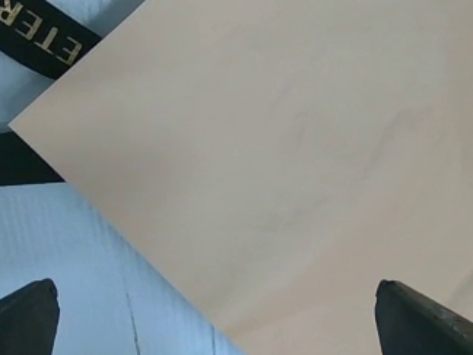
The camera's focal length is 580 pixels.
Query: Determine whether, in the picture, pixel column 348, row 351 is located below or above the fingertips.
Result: Below
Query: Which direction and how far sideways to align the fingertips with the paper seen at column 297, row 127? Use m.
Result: 0.037 m to the right
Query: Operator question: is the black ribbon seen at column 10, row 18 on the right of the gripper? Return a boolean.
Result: False
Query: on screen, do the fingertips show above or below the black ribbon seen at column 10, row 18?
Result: Below
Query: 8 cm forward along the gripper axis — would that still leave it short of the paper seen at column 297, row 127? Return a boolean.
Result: True
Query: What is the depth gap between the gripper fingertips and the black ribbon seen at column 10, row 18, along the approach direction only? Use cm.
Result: Around 10.8 cm
